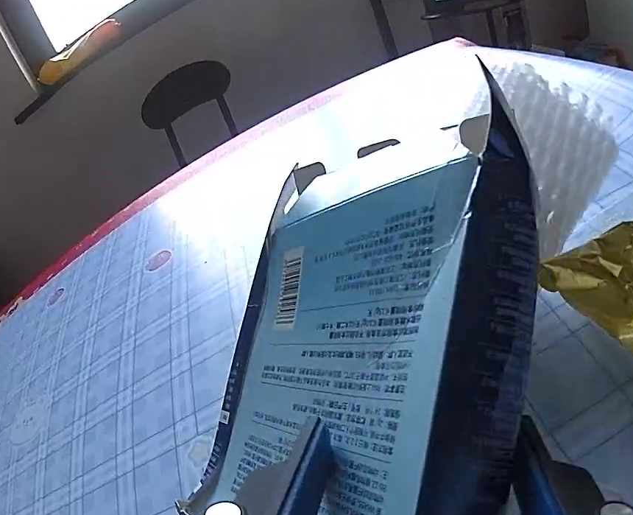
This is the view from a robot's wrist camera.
depth to the spot at pixel [161, 37]: 107.4 cm
direct distance the spot at pixel [474, 40]–the spot at pixel [335, 278]: 111.2 cm
farther object (the spot at pixel [474, 40] | the spot at pixel [335, 278]): The spot at pixel [474, 40]
the spot at pixel [607, 381] observed depth: 14.9 cm
